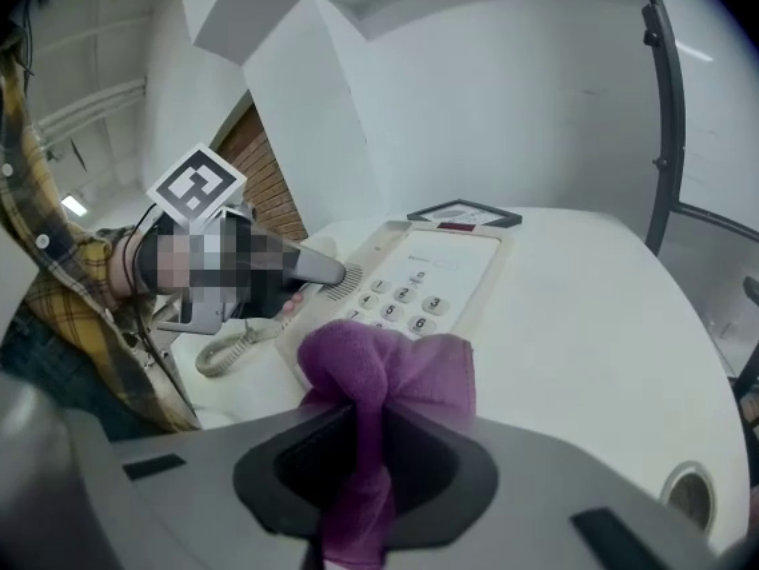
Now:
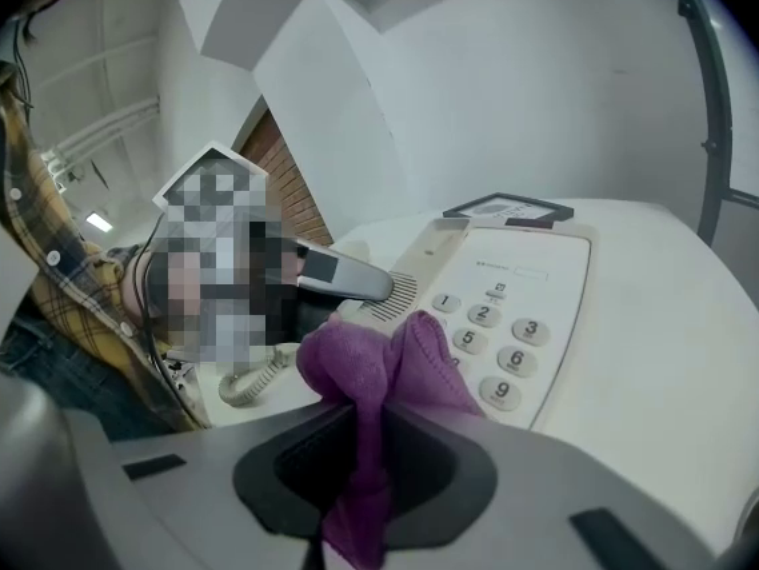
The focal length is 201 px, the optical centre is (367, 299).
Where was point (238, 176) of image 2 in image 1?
[223, 179]
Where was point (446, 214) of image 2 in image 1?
[409, 216]
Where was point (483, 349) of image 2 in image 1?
[400, 317]
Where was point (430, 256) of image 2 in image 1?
[377, 251]
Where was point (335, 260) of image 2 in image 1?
[297, 251]
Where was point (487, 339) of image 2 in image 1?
[403, 311]
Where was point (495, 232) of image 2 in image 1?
[429, 234]
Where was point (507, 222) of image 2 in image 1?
[440, 225]
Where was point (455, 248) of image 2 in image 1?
[396, 246]
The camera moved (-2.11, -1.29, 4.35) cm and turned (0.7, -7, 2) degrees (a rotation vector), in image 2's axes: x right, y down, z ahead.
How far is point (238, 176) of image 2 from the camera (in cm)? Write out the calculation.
In image 1: (223, 179)
Lens distortion: too large to triangulate
Depth by eye ≈ 10.8 cm
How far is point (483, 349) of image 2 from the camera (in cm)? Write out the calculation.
In image 1: (400, 317)
Lens distortion: too large to triangulate
Depth by eye ≈ 10.1 cm
